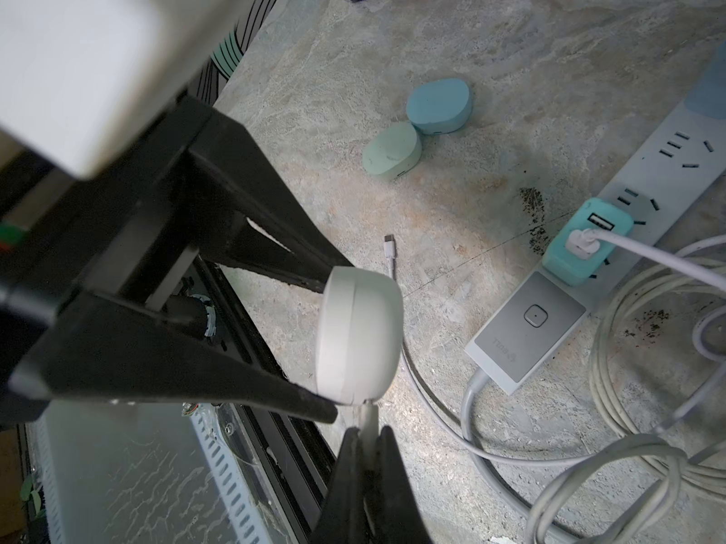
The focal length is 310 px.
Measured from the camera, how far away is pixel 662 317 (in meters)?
0.206

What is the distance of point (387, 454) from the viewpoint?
0.263 ft

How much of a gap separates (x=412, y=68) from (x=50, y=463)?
819mm

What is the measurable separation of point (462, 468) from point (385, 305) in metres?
0.219

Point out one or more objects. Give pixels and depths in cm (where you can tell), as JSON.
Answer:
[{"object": "loose plug", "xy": [389, 245], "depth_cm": 30.2}, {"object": "cable plug", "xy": [366, 413]}]

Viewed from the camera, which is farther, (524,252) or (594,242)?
(524,252)

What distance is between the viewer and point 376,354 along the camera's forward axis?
9.0 cm

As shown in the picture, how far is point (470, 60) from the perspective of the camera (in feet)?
0.977

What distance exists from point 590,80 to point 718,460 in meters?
0.262

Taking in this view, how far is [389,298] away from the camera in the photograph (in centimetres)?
9.3

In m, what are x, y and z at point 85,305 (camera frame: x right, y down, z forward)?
(-0.058, 0.007, 0.063)

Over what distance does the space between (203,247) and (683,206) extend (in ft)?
0.899

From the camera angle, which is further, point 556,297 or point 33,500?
point 33,500

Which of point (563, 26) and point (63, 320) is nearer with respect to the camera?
point (63, 320)

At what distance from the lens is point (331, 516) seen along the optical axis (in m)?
0.064

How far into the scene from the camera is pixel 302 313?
0.338 meters

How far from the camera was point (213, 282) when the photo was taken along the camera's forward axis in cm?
41.5

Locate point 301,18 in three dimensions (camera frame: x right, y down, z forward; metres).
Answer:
(-0.086, -0.331, 0.424)
